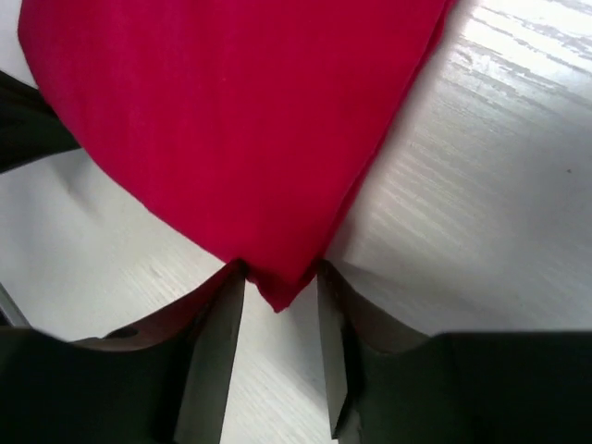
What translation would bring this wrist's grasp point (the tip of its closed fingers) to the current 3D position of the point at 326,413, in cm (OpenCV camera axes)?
(2.0, 7.1, 2.0)

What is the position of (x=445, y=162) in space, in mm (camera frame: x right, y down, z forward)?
(47, -21, 114)

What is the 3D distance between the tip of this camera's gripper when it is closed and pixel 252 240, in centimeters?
1.7

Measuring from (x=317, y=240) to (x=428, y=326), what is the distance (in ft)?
0.169

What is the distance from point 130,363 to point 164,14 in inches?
5.70

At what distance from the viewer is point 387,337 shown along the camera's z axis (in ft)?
0.239

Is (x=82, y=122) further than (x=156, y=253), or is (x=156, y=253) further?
(x=156, y=253)

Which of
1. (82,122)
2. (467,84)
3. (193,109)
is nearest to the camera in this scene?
(467,84)

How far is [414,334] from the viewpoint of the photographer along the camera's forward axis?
7.5 cm

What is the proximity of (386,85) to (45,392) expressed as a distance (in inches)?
4.46

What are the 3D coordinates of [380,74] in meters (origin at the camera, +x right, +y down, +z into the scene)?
(0.027, -0.048, 0.114)

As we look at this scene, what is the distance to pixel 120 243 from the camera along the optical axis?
23.8 cm

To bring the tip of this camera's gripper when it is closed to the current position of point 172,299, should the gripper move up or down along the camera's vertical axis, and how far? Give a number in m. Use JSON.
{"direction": "down", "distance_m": 0.027}

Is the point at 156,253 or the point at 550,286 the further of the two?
the point at 156,253

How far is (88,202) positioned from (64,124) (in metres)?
0.076

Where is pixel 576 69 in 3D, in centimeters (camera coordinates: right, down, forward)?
(7.2, -4.0, 9.2)

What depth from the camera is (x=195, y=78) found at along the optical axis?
0.144 metres

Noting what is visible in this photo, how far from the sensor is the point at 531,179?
102 mm

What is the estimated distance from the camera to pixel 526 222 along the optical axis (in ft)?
0.346

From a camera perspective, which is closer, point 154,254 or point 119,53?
point 119,53

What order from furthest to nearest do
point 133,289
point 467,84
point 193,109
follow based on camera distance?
point 133,289 → point 193,109 → point 467,84

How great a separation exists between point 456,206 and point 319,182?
47mm

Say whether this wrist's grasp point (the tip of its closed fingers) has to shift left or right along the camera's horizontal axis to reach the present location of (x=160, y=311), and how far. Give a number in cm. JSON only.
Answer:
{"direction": "left", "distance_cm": 2.8}

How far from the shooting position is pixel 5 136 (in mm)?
194

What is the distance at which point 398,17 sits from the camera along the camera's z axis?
4.18 inches

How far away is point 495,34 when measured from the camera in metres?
0.099

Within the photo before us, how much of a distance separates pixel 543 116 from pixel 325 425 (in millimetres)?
154
